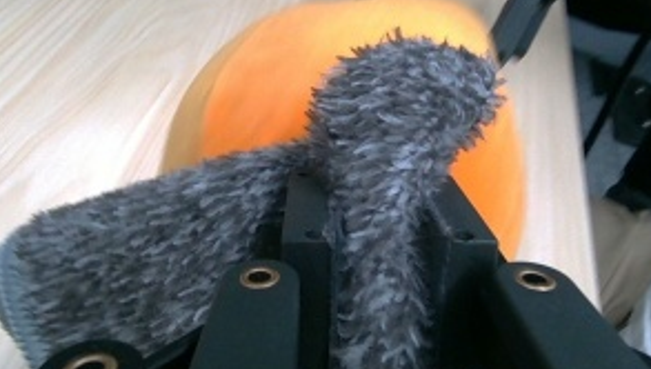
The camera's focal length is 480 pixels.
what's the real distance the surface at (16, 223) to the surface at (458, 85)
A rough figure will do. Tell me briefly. The straight-line distance between the surface at (16, 223) and the surface at (458, 85) is 18cm.
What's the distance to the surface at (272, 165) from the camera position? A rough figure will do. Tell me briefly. Measured from the camera, the surface at (272, 165) is 10cm away.
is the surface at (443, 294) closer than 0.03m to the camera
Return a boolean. false
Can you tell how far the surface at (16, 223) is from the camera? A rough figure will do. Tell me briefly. The distance between the lens and the surface at (16, 223) is 19cm.
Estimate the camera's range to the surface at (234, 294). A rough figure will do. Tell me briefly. The surface at (234, 294) sits 7cm from the camera.
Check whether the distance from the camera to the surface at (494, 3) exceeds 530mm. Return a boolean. false
